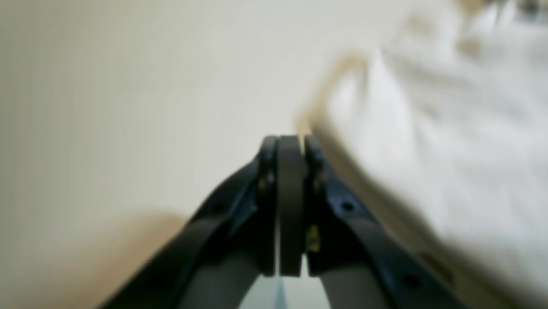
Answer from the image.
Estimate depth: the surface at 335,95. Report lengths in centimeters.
Somewhere near 19.0 centimeters.
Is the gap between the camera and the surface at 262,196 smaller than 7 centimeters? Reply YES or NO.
NO
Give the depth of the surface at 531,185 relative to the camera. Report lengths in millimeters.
Its depth is about 175 millimeters.
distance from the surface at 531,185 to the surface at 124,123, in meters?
About 0.221 meters.
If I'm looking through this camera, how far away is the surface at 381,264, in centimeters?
6.4 centimeters, roughly.
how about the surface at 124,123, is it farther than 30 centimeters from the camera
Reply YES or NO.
NO
